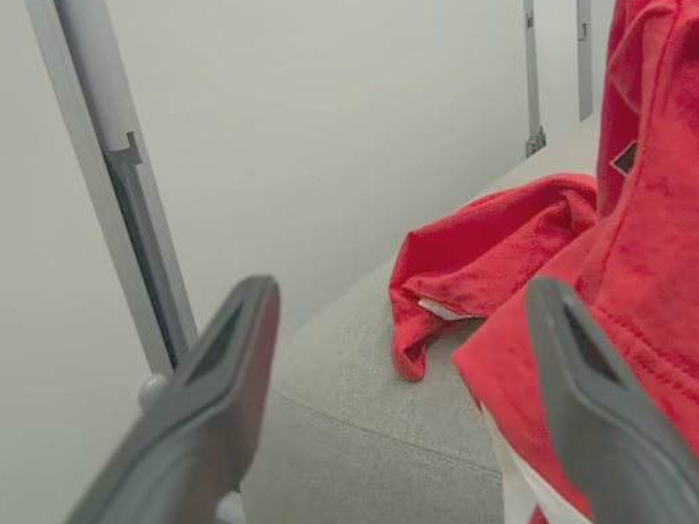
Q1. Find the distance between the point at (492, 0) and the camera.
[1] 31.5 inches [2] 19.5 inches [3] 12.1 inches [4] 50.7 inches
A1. 4

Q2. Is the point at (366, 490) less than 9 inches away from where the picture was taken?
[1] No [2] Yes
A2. 1

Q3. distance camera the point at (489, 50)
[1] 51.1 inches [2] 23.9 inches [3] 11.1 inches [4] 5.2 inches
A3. 1

